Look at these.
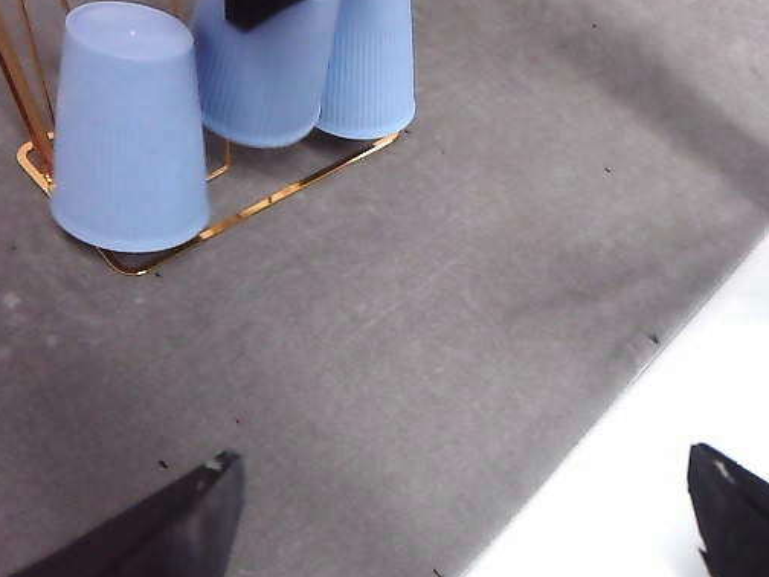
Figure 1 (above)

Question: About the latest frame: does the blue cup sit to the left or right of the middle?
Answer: left

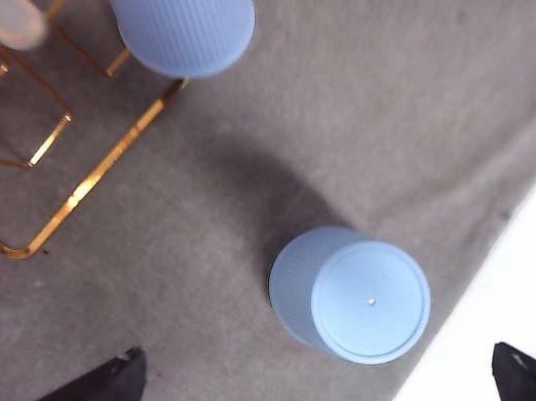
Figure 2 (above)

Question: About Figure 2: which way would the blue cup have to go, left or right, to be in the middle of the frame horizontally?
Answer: left

